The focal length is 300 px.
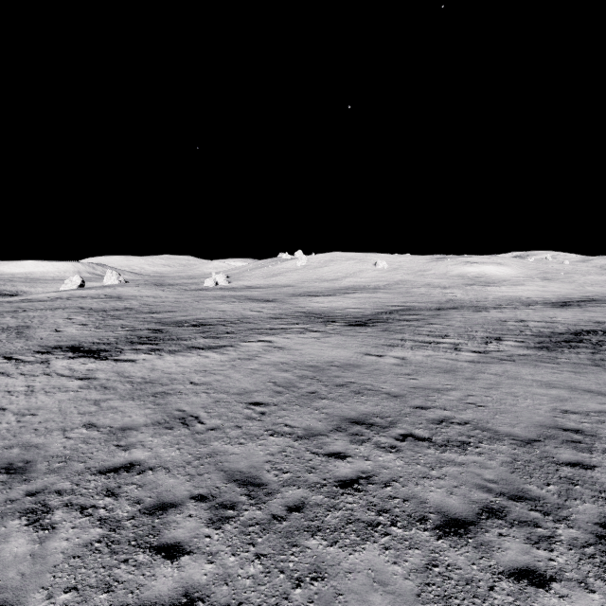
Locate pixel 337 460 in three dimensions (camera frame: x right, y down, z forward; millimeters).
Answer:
(873, 3984, 7656)

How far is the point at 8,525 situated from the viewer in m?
5.86

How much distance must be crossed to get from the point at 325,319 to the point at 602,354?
1907 centimetres

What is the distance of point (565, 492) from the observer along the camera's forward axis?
6.44 metres

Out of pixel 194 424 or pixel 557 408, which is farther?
pixel 557 408

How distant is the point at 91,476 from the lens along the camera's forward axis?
23.7 ft

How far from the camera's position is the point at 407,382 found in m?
12.8

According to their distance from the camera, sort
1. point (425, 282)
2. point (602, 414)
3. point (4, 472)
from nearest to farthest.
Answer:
point (4, 472), point (602, 414), point (425, 282)

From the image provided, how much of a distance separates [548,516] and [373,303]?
3531 cm

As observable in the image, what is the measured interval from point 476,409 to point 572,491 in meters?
3.83

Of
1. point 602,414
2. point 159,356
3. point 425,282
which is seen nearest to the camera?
point 602,414

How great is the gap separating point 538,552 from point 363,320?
2342 centimetres

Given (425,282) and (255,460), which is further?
(425,282)

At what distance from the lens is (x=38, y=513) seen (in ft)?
20.1

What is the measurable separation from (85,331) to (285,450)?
2446cm

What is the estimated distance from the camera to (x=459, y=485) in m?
6.71

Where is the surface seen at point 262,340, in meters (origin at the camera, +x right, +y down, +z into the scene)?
(-2.78, 2.59, 20.97)

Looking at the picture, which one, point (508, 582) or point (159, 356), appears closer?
point (508, 582)

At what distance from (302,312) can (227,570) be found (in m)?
29.2

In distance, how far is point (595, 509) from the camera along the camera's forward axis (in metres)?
5.98

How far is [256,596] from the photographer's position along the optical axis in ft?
14.8

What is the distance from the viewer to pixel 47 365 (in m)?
16.1

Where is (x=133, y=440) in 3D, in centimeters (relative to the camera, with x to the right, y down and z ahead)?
(-486, 396, 872)
